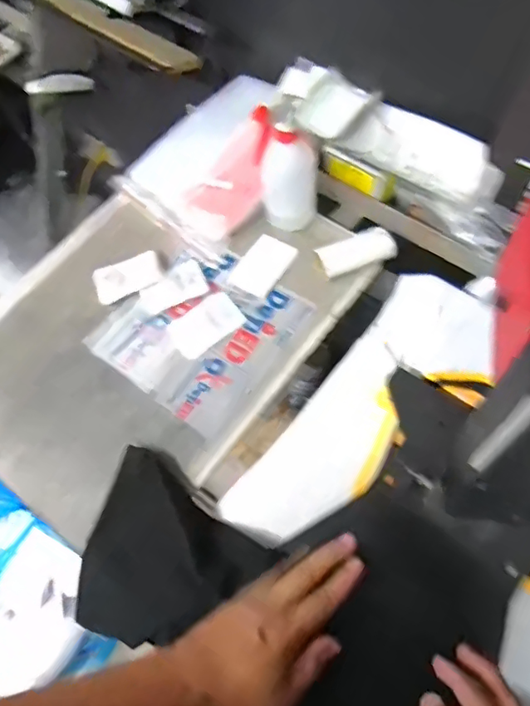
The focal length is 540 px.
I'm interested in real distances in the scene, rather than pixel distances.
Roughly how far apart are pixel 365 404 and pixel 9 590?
90.1 cm

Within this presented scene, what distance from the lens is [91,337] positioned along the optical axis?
29.21 inches

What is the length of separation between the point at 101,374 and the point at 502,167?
23.08 inches

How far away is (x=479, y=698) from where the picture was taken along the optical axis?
375 millimetres

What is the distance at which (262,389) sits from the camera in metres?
0.699

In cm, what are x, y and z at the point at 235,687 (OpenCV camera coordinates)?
(-2.2, 25.2, 40.7)

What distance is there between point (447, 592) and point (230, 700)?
0.298 meters

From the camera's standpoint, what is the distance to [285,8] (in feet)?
2.906

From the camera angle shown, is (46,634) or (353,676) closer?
(353,676)

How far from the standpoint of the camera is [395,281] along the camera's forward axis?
0.771 metres

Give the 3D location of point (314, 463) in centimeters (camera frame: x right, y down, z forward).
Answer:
(5.9, 13.2, 64.8)

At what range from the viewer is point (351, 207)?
0.834m

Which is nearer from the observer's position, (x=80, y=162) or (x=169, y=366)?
(x=169, y=366)

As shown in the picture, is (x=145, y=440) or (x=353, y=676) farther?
(x=145, y=440)

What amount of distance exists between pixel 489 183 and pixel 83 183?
114.4 centimetres

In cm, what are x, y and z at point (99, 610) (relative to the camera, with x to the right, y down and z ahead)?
(-17.4, 27.0, 56.8)

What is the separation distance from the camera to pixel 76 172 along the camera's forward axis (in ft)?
4.861

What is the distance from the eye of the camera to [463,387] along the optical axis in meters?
0.656

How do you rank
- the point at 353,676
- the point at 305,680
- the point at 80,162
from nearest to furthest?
the point at 305,680 < the point at 353,676 < the point at 80,162

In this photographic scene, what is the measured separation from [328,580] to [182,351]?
0.368 m

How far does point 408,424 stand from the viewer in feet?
2.142

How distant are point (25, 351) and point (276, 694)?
547mm

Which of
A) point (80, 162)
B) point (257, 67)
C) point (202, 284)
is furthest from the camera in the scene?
point (80, 162)
